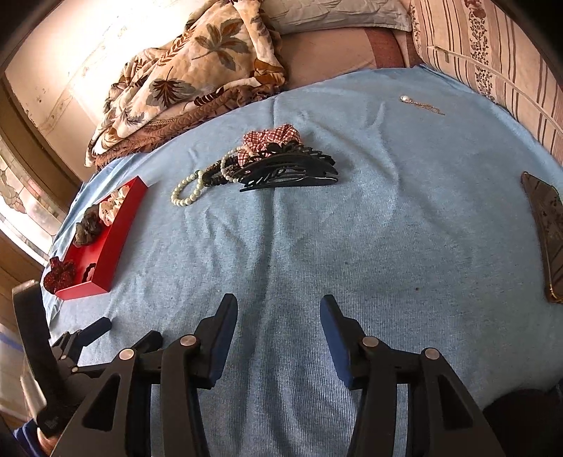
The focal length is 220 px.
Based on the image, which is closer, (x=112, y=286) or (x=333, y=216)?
(x=333, y=216)

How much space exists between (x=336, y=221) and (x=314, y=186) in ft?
0.183

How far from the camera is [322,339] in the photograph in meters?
0.133

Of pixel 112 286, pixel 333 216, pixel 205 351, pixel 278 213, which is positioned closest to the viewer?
pixel 205 351

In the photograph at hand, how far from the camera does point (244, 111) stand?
42.7 centimetres

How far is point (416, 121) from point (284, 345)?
1.060ft

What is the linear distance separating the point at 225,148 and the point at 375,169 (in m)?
0.249

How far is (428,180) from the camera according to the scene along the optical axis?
170 mm

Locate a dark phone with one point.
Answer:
(545, 239)

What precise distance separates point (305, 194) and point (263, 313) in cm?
12.4

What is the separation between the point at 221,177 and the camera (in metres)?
0.276

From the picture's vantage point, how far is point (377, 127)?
241 mm

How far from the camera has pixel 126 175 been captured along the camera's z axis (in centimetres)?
50.1

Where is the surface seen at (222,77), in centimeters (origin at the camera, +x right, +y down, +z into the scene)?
(-13.6, -41.4, 40.9)

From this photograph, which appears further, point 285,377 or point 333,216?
point 333,216

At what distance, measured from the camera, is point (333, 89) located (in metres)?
0.355

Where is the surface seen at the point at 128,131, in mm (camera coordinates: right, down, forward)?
(-450, -339, 474)

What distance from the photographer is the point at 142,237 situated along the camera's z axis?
282 millimetres
